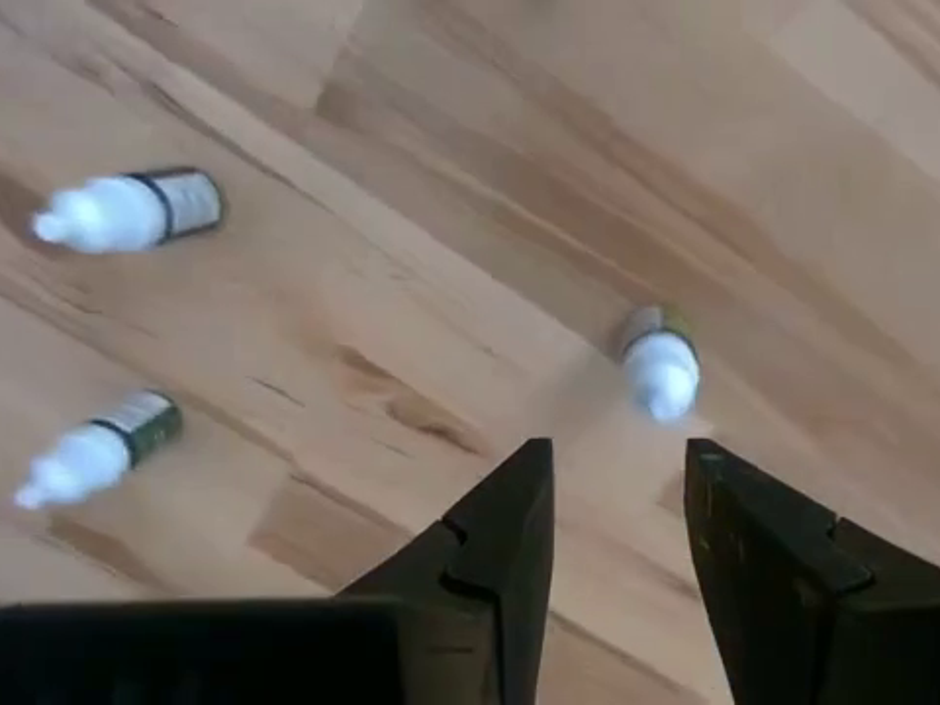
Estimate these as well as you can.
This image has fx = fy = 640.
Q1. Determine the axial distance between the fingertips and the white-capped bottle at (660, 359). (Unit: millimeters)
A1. Around 43mm to go.

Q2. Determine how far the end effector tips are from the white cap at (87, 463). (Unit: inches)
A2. I'd put it at 6.2in.

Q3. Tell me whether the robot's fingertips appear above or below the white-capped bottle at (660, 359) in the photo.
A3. In the photo, the robot's fingertips are below the white-capped bottle at (660, 359).

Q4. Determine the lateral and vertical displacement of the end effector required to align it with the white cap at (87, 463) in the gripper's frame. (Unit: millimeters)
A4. It's 142mm left and 34mm down.

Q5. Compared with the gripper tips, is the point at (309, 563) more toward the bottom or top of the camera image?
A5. The point at (309, 563) is nearer the bottom of the camera image than the gripper tips.

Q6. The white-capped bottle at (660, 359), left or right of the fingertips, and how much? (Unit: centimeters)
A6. That's 1.2cm right.

